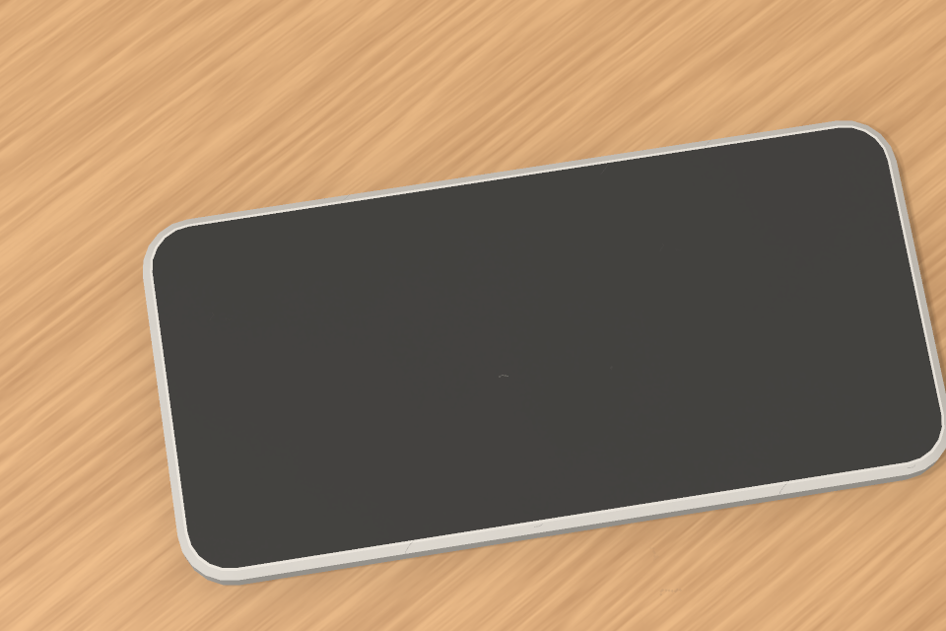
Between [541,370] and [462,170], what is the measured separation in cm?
4.5

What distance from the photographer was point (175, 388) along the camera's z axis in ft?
1.677

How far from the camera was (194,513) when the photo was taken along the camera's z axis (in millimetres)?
505

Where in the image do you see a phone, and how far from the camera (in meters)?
(541, 352), 0.513 meters

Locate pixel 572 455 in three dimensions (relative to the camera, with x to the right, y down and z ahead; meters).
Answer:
(0.018, 0.026, 0.508)

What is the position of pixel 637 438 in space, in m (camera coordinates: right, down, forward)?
(0.030, 0.023, 0.509)

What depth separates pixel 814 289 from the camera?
517mm

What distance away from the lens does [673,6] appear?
54.0 centimetres

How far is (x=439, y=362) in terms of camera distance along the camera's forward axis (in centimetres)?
51.3

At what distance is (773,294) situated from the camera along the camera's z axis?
0.516 meters

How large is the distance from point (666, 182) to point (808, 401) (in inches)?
1.95

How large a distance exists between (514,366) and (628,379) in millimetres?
21

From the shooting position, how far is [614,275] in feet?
1.697

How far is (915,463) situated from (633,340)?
0.057 meters

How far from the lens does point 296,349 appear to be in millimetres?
513
